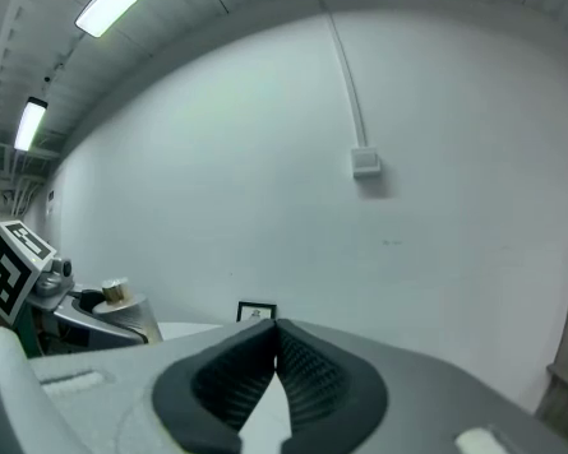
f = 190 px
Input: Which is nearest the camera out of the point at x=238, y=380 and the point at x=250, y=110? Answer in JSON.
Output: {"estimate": "point at x=238, y=380"}
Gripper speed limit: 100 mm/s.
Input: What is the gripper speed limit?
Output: The gripper speed limit is 100 mm/s.
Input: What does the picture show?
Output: A wide-angle view past a dark gripper towards a plain pale wall, with lit ceiling lights and some equipment on the left, including a block with black-and-white markers.
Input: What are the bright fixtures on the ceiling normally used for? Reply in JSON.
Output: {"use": "lighting the room"}
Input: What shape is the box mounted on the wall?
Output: Roughly square
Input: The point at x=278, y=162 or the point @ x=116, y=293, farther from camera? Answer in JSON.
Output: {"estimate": "point at x=278, y=162"}
